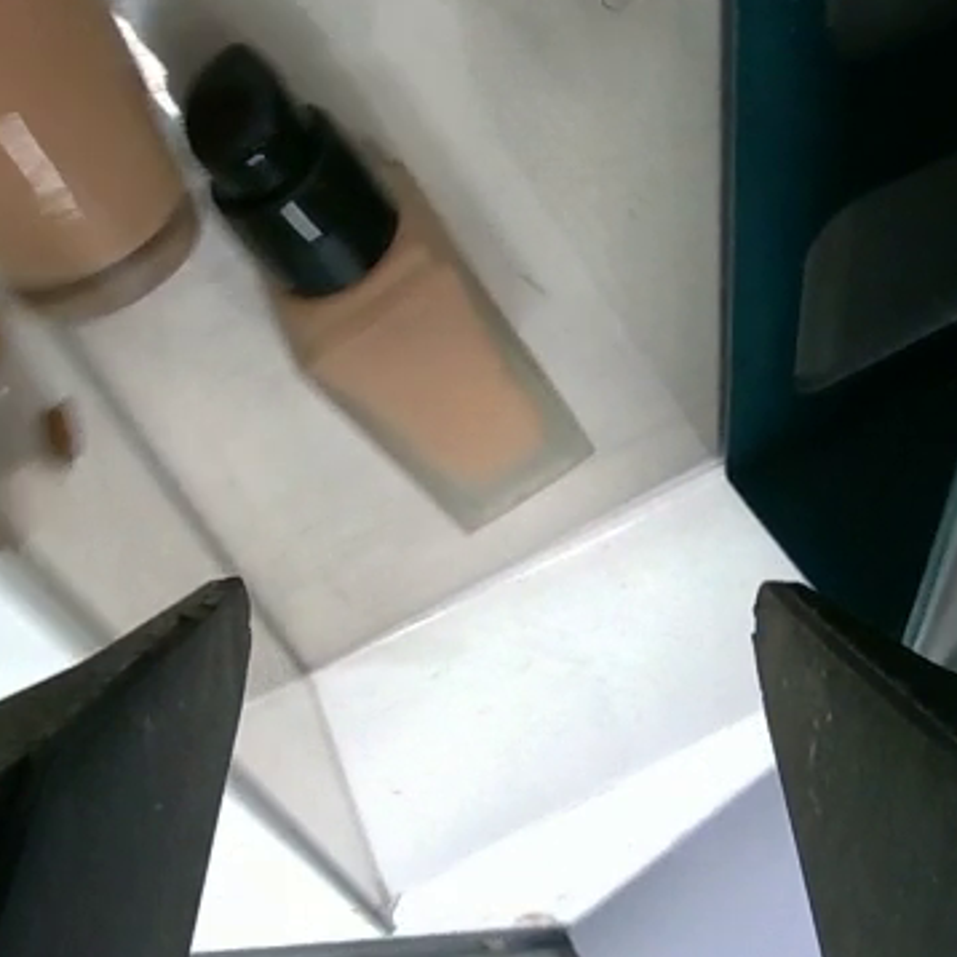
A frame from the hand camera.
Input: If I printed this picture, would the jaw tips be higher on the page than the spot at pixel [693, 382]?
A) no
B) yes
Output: A)
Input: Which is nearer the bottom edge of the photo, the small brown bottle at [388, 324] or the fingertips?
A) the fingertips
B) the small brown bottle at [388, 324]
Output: A)
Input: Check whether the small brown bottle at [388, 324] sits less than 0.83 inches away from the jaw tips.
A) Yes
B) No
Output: B)
